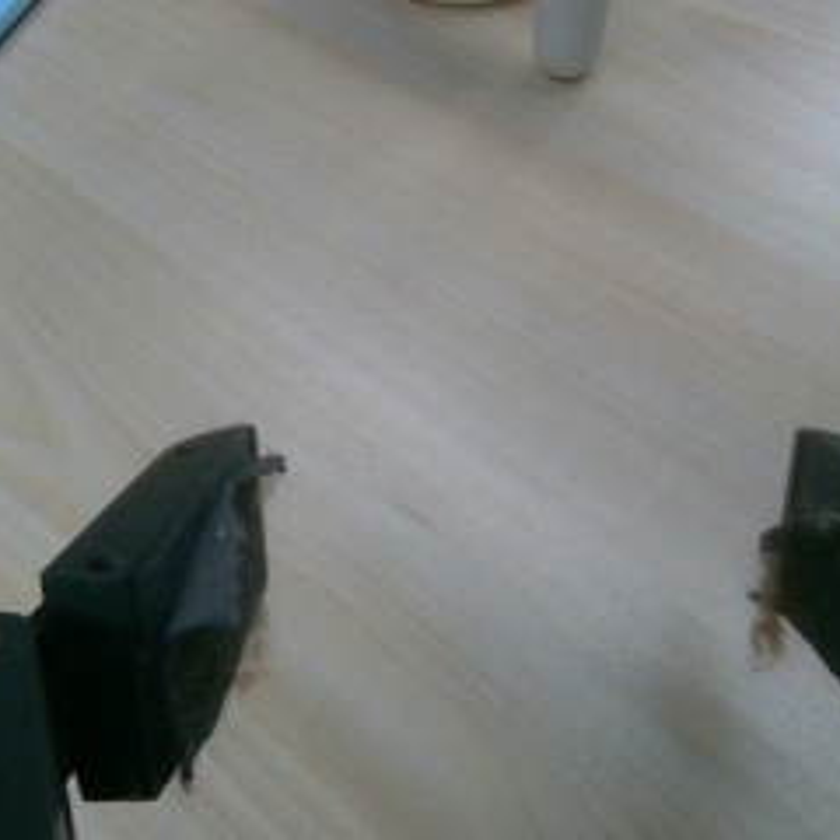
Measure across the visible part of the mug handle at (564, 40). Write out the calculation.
Actual span: about 1.7 cm
Edge pixels: (533, 40), (600, 40)
Span in the image = 600 - 533 = 67 px
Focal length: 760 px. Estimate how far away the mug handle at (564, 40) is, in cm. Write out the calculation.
Distance = focal length * actual span / span in the image = 760 * 1.7 / 67 = 19.3 cm
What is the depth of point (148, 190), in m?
0.19
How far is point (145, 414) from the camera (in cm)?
15.9
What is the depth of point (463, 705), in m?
0.13
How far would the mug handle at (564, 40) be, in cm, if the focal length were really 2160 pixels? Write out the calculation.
Distance = focal length * actual span / span in the image = 2160 * 1.7 / 67 = 54.8 cm
